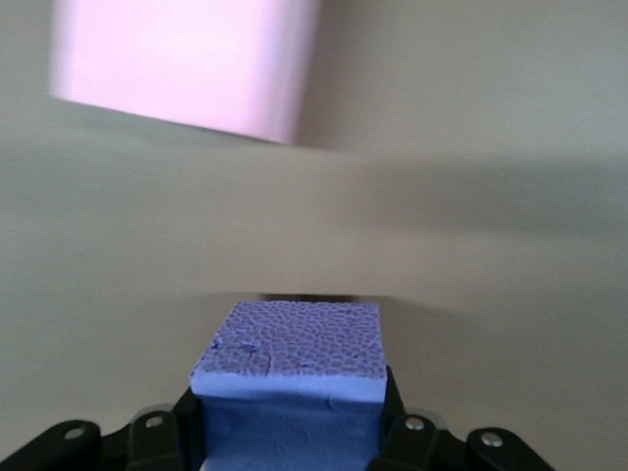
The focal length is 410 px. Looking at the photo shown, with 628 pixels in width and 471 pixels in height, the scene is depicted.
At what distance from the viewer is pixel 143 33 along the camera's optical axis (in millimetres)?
118

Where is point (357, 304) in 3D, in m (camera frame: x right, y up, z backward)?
(0.018, -0.029, -0.172)

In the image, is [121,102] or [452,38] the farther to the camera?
[452,38]

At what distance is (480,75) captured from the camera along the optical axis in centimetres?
16.6

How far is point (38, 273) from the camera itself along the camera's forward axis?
20.3 centimetres

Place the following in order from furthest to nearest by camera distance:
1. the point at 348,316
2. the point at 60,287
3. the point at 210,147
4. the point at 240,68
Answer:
the point at 60,287 → the point at 210,147 → the point at 348,316 → the point at 240,68

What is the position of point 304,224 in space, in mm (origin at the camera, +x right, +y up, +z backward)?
(-4, 5, -185)

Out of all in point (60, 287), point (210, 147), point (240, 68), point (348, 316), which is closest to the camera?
point (240, 68)

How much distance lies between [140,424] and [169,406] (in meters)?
0.105

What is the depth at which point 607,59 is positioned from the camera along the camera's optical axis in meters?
0.160

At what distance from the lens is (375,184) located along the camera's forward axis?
179 millimetres

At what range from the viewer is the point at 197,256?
0.633 feet

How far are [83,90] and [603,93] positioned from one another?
0.190m

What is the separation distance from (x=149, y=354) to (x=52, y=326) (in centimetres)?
5.2

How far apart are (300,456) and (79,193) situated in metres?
0.153

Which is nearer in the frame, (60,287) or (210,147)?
(210,147)

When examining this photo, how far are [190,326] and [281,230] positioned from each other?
6.7 centimetres

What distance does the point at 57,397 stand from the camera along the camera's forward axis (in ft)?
0.709

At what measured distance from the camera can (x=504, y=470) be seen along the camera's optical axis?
0.092 meters

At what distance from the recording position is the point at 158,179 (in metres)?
0.187

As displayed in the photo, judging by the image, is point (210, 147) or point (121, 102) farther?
point (210, 147)

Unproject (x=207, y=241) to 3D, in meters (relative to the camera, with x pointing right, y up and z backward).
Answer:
(-0.049, -0.003, -0.191)

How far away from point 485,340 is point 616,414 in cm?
7.4
